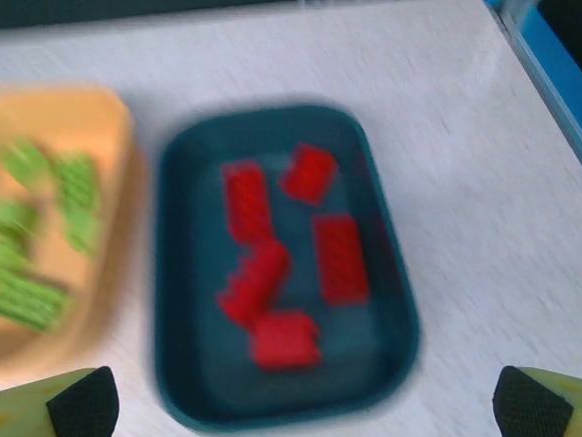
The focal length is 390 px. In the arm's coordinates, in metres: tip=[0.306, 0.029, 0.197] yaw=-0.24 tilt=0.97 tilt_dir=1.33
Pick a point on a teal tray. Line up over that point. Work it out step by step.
Teal tray: at (214, 391)
Spot straight below the gripper: (303, 427)
Offset right in the image: about -0.063 m
Offset up in the image: about 0.028 m
Image right, in the arm's axes = (cos(yaw), sin(yaw)) = (cos(-0.24), sin(-0.24)) = (0.971, -0.238)
Image up, in the arm's axes = (-sin(yaw), cos(yaw)) = (0.238, 0.971)
Move = offset right * image right + offset up * image up = -0.063 * (0.971, -0.238) + 0.028 * (0.238, 0.971) = (-0.055, 0.042) m
New position = tip + move = (0.306, 0.029) + (-0.055, 0.042) = (0.251, 0.071) m
Distance to move = sqrt((-0.055)^2 + 0.042^2) = 0.069 m
Already lined up (within 0.02 m)? 0.069 >= 0.02, so no
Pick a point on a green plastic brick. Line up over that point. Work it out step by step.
Green plastic brick: at (22, 159)
Spot straight below the gripper: (303, 427)
Offset right in the image: about -0.261 m
Offset up in the image: about 0.230 m
Image right, in the arm's axes = (cos(yaw), sin(yaw)) = (cos(-0.24), sin(-0.24)) = (0.971, -0.238)
Image up, in the arm's axes = (-sin(yaw), cos(yaw)) = (0.238, 0.971)
Move = offset right * image right + offset up * image up = -0.261 * (0.971, -0.238) + 0.230 * (0.238, 0.971) = (-0.199, 0.285) m
New position = tip + move = (0.306, 0.029) + (-0.199, 0.285) = (0.107, 0.314) m
Distance to move = sqrt((-0.199)^2 + 0.285^2) = 0.348 m
Already lined up (within 0.02 m)? 0.348 >= 0.02, so no
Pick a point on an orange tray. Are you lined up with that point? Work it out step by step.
Orange tray: at (64, 119)
Spot straight below the gripper: (303, 427)
Offset right in the image: about -0.219 m
Offset up in the image: about 0.259 m
Image right, in the arm's axes = (cos(yaw), sin(yaw)) = (cos(-0.24), sin(-0.24)) = (0.971, -0.238)
Image up, in the arm's axes = (-sin(yaw), cos(yaw)) = (0.238, 0.971)
Move = offset right * image right + offset up * image up = -0.219 * (0.971, -0.238) + 0.259 * (0.238, 0.971) = (-0.151, 0.304) m
New position = tip + move = (0.306, 0.029) + (-0.151, 0.304) = (0.155, 0.333) m
Distance to move = sqrt((-0.151)^2 + 0.304^2) = 0.339 m
Lined up (within 0.02 m)? 0.339 >= 0.02, so no
